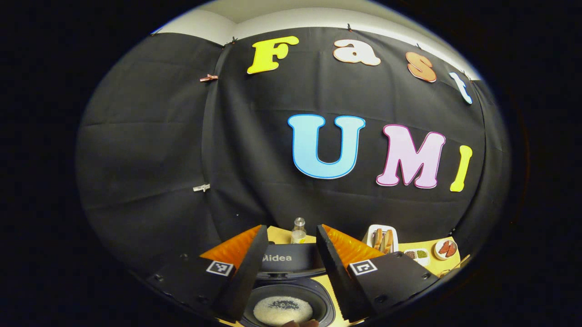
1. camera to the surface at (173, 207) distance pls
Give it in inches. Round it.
The surface at (173, 207) sits about 21 in away.
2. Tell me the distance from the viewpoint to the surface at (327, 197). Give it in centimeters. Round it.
Looks like 66 cm.
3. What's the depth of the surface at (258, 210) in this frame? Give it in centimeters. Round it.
The surface at (258, 210) sits about 79 cm away.
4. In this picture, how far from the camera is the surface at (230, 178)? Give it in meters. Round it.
About 0.78 m from the camera.
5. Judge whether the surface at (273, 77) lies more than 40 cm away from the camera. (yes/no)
Yes.
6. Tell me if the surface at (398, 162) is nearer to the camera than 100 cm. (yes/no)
Yes.
